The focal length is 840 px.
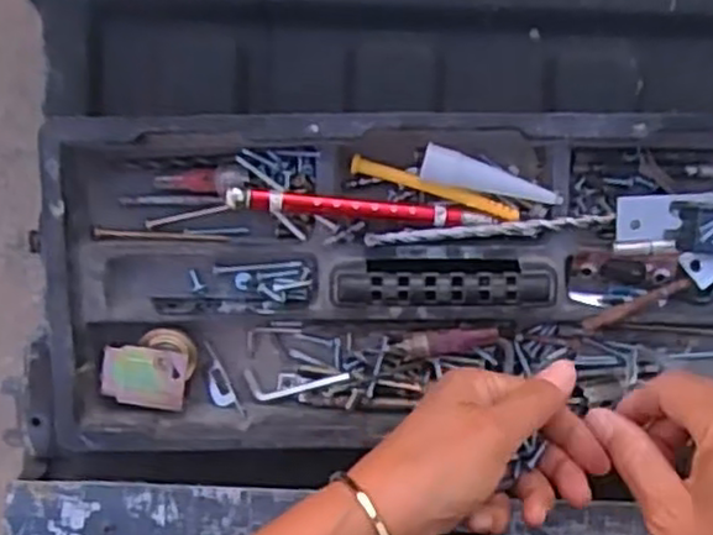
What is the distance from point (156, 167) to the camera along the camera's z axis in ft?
1.57

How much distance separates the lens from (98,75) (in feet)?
1.61

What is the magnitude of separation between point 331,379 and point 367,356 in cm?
2.7

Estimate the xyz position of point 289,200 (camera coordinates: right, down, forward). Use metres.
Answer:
(-0.036, -0.036, 0.452)

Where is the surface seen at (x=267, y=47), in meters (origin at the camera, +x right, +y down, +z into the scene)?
(-0.050, -0.125, 0.481)

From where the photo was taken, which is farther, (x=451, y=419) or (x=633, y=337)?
(x=633, y=337)

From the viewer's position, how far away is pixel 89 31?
0.48m

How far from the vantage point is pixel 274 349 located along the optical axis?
494mm

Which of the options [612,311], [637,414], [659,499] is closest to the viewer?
[659,499]

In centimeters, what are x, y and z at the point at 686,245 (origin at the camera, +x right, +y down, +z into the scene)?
(17.5, -1.2, 44.1)

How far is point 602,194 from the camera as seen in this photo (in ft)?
1.54

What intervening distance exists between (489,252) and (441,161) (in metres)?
0.06

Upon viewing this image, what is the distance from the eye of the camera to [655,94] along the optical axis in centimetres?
47.5

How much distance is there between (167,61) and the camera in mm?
489

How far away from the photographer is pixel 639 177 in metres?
0.47

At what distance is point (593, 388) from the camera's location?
18.13 inches

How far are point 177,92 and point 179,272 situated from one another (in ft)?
0.34

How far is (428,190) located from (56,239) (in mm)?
201

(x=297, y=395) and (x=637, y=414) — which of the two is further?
(x=297, y=395)

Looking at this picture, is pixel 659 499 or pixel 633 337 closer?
pixel 659 499

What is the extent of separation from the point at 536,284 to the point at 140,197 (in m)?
0.23

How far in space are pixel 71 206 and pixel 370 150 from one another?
0.541 ft

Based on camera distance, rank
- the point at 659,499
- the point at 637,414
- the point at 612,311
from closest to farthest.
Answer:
the point at 659,499 < the point at 637,414 < the point at 612,311
